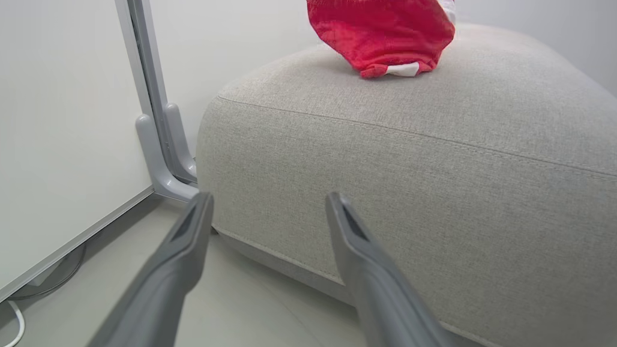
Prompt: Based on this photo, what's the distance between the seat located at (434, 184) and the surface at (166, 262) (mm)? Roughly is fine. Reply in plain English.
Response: In the real scene, the seat located at (434, 184) and the surface at (166, 262) are separated by 276 millimeters, point to point.

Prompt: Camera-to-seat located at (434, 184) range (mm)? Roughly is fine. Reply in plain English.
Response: The seat located at (434, 184) lies at roughly 299 millimeters from the camera.

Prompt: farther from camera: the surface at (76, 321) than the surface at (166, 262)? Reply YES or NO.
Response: YES

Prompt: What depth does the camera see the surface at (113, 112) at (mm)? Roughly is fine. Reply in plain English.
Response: From the viewpoint of this photo, the surface at (113, 112) is 520 millimeters away.

